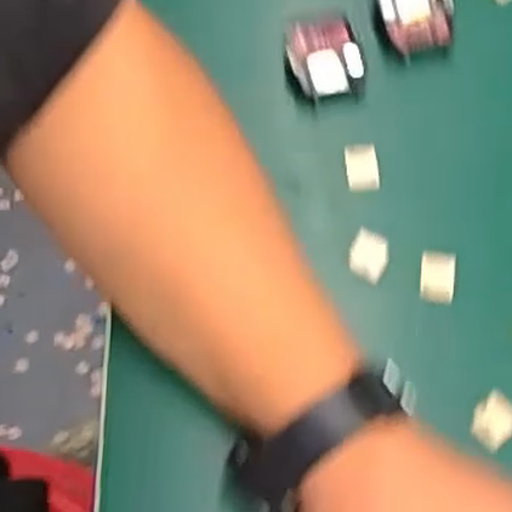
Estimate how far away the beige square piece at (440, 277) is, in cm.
40.8
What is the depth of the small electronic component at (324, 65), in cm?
43.9
